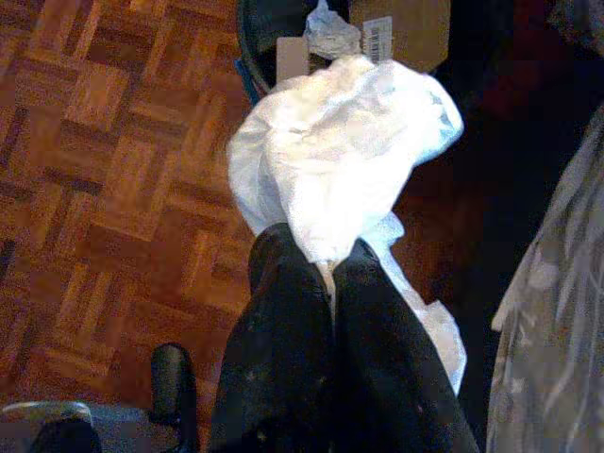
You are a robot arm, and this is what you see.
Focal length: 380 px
Input: Pixel <106, 161> is how far from the camera? Tell me briefly.
Output: The range from the camera to pixel <106, 161> is 68.7 centimetres.
Input: Which one is less deep in the scene, pixel <537, 297> or pixel <558, 36>? Tell me briefly.
Output: Checking pixel <537, 297> against pixel <558, 36>, the one with less depth is pixel <537, 297>.
Input: Pixel <87, 141> is less than 200 centimetres from camera, true? Reply YES or NO.
Output: YES
Input: What's the camera's distance to pixel <531, 411>? Tell me briefly.
Output: From the lens, pixel <531, 411> is about 33.3 centimetres away.
Input: What depth would a depth sensor at the camera report for pixel <22, 168>? Tell me briefly.
Output: In this image, the depth of pixel <22, 168> is roughly 69.3 centimetres.
Input: Report the depth value at pixel <526, 378>. Tell me briefly.
Output: In this image, the depth of pixel <526, 378> is roughly 34.6 centimetres.
Input: Estimate the distance that separates pixel <531, 411> and pixel <22, 168>. Tell me briefly.
Output: The real-world distance between pixel <531, 411> and pixel <22, 168> is approximately 84.3 centimetres.
